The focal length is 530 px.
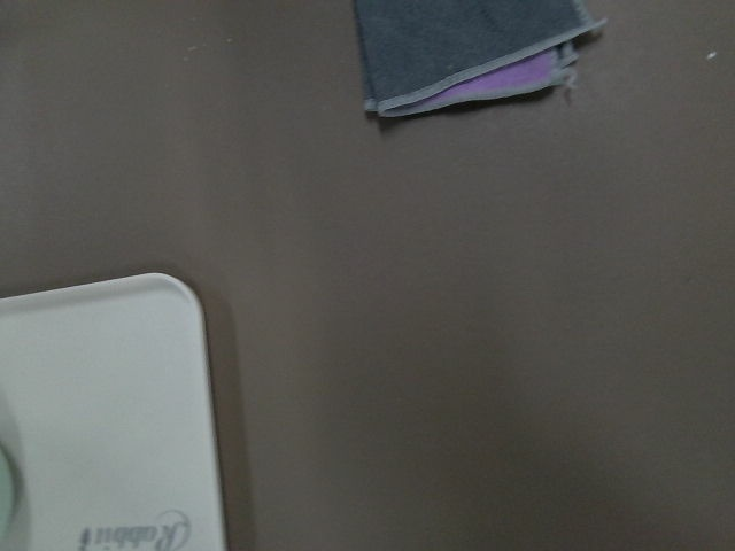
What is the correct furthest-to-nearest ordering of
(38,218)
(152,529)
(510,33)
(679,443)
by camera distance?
(38,218)
(152,529)
(510,33)
(679,443)

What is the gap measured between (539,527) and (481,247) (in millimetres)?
164

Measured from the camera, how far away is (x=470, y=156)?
1.044 feet

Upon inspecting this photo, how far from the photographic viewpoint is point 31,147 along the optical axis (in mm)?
393

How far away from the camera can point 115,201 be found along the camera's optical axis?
1.229 feet

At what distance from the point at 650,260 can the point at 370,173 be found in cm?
16.9

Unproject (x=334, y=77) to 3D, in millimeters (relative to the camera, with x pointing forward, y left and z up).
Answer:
(339, 22, 126)

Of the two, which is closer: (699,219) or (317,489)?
(699,219)

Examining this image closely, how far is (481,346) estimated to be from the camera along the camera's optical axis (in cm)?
31.3

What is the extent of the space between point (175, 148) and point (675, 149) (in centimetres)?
31.1

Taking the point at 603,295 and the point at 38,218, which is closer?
the point at 603,295

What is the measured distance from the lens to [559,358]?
0.303m

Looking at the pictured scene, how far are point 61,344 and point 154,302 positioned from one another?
0.081 meters

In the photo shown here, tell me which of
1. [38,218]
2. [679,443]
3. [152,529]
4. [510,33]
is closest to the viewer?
[679,443]

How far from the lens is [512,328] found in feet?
1.015

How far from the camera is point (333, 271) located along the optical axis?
1.102 ft

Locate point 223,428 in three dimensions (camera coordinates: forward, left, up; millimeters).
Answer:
(349, 96, -102)

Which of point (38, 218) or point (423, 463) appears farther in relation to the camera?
point (38, 218)

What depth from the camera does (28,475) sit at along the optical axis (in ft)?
1.250

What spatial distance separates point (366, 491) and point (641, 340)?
0.601 feet

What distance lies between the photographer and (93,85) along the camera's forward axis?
1.255 feet

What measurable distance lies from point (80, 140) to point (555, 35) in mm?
327

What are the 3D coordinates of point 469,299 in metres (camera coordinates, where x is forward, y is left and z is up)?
(0.316, -0.060, -0.015)
